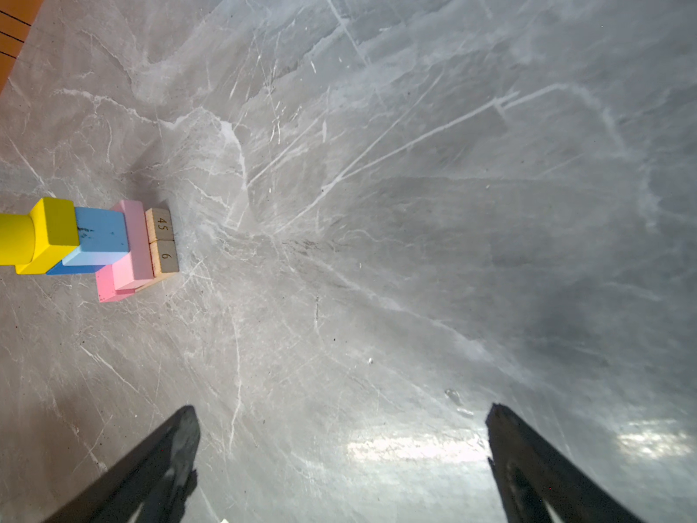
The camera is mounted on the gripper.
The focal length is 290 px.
lens-to-spot at column 416, row 125 distance: 139 mm
the spot at column 376, row 404 camera depth: 153 mm
the spot at column 153, row 381 observed depth: 253 mm
farther from lens, the spot at column 507, row 264 or the spot at column 12, row 96: The spot at column 12, row 96
farther one between the spot at column 359, row 439 and the spot at column 75, row 141: The spot at column 75, row 141
range the spot at column 359, row 439 to the spot at column 153, row 381: 199 mm
